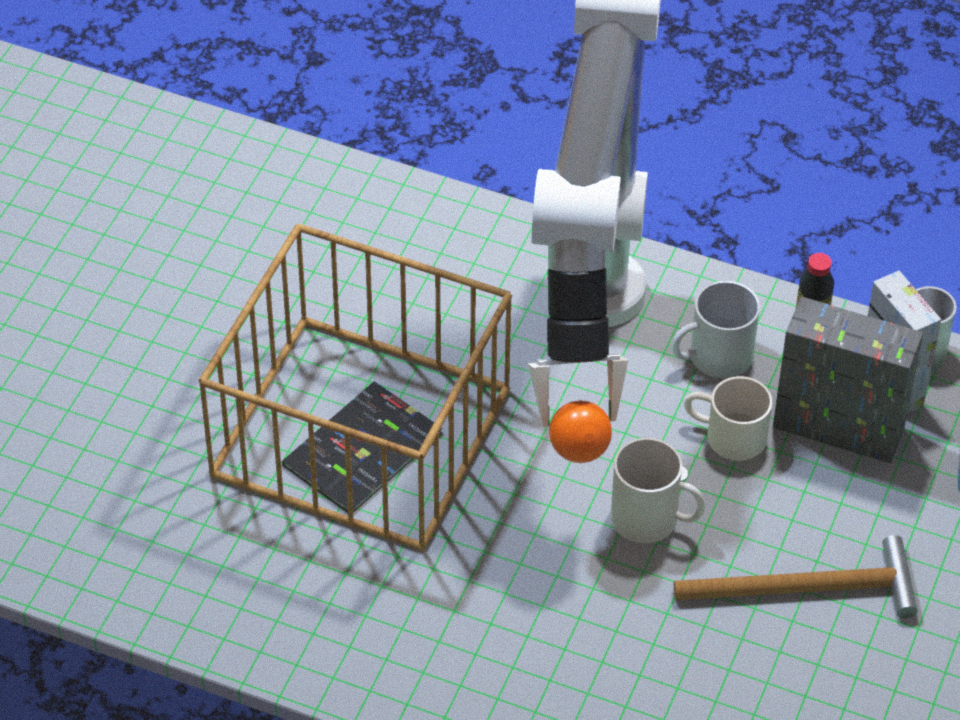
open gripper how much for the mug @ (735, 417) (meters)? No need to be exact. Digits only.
0.1
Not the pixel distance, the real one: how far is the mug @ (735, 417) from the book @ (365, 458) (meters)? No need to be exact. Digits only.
0.5
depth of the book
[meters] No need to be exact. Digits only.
3.7
